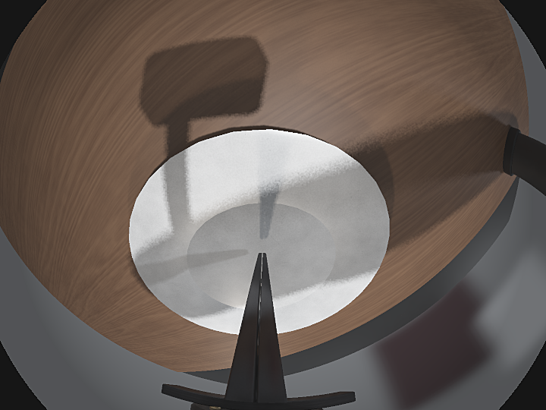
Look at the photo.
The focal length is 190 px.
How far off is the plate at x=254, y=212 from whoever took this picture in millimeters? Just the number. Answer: 130
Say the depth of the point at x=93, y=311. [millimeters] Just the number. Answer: 196
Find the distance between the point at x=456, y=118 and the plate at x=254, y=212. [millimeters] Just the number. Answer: 215
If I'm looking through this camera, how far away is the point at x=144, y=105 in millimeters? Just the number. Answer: 90
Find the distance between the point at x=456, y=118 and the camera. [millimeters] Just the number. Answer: 110
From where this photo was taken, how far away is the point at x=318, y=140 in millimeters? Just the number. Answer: 101
